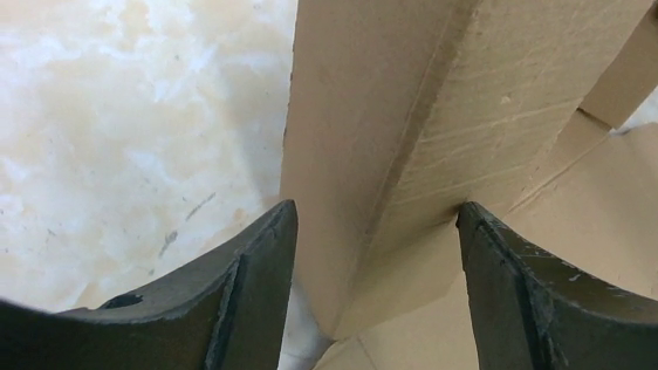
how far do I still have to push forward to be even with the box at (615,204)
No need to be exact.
11 cm

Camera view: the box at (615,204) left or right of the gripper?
right

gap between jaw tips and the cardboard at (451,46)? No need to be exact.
7 cm

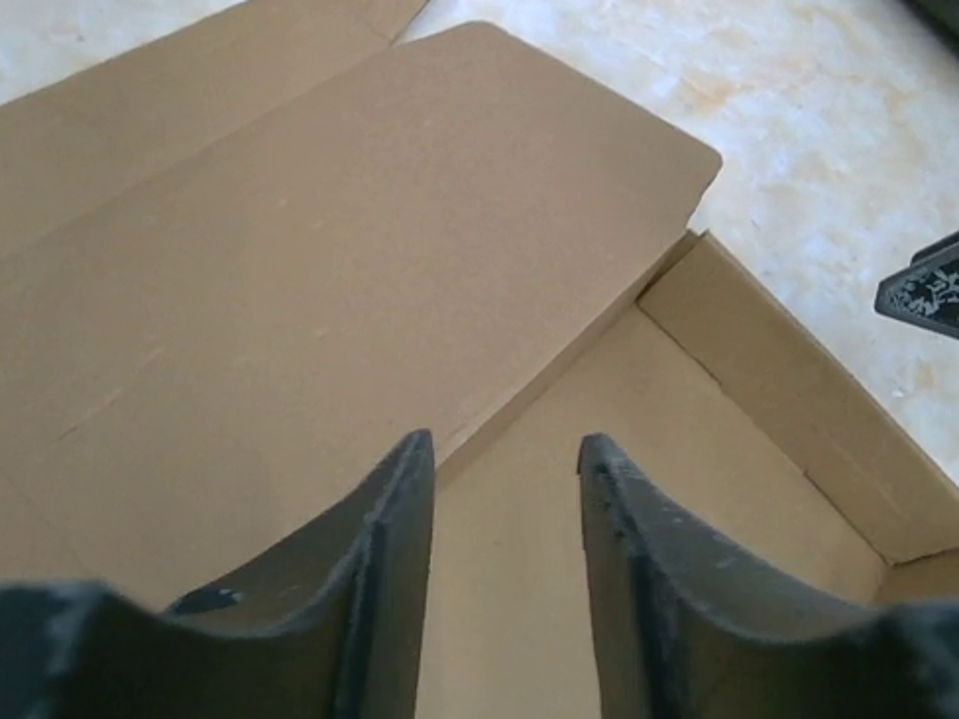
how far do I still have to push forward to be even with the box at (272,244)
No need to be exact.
14 cm

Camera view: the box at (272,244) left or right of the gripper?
left

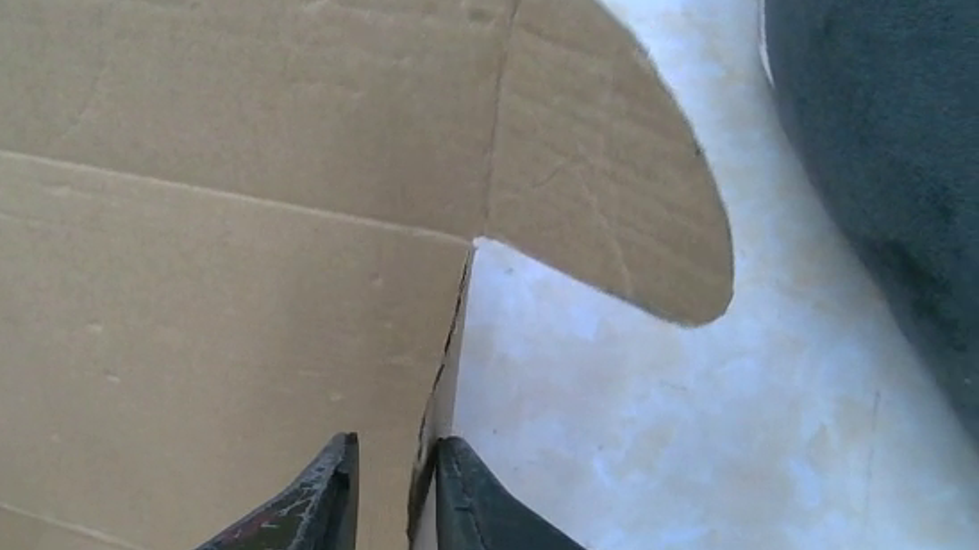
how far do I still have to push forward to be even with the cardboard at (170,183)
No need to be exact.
6 cm

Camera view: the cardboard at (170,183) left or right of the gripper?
left

